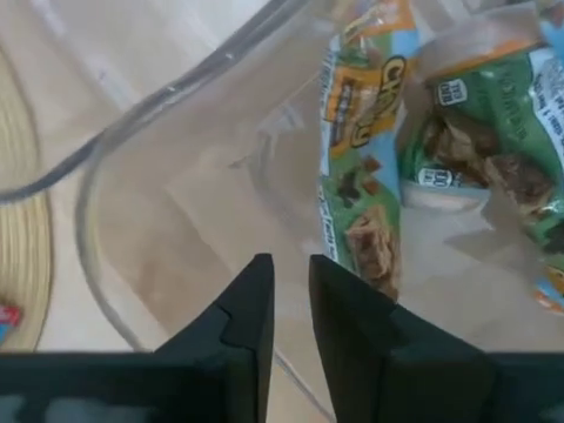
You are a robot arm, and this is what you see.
Q1. How far does pixel [25, 170] lie from the point of view of this shot? Give it in cm.
A1. The camera is 17.7 centimetres from pixel [25, 170].

Q2. Who's closer to the camera, pixel [290, 78] or pixel [463, 129]?
A2. Pixel [463, 129] is closer to the camera.

Q3. Range to pixel [491, 289]? Give it in cm.
A3. Around 18.1 centimetres.

Q4. How far back from the lens is pixel [242, 250]? Give it in cm.
A4. It's about 18.2 centimetres away.

Q5. Please determine whether pixel [485, 299] is closer to the camera than pixel [347, 226].
A5. Nope

Q6. Pixel [485, 299] and pixel [290, 78]: distance? Give it in cm.
A6. Somewhere around 13.5 centimetres.

